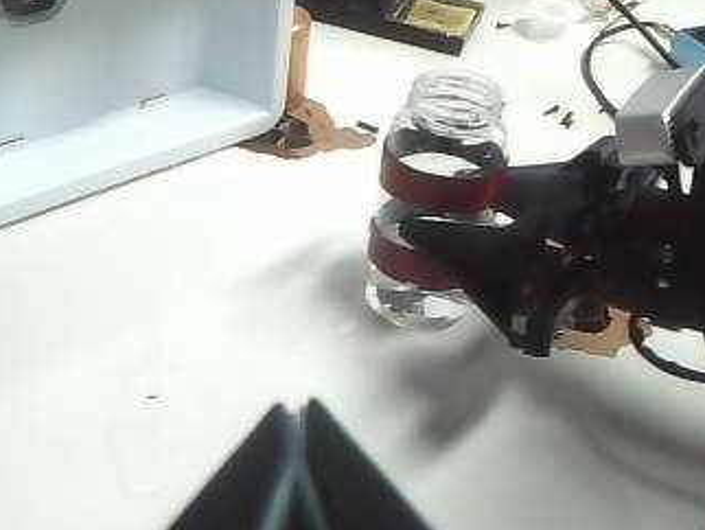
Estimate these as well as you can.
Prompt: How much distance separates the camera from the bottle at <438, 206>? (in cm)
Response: The bottle at <438, 206> is at a depth of 47.2 centimetres.

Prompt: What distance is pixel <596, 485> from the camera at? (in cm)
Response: The camera sees pixel <596, 485> at a depth of 49.2 centimetres.

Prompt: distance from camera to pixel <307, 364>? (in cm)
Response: In this image, the depth of pixel <307, 364> is roughly 53.0 centimetres.

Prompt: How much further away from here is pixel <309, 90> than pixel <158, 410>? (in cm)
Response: The difference in camera distance, pixel <309, 90> minus pixel <158, 410>, is 25.2 centimetres.

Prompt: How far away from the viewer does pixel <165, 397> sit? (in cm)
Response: Measured from the camera, pixel <165, 397> is 50.4 centimetres away.

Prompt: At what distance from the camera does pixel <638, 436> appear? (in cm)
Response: The distance between the lens and pixel <638, 436> is 51.7 centimetres.

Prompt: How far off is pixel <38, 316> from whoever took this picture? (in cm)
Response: Along the camera's viewing axis, pixel <38, 316> is 53.9 centimetres out.

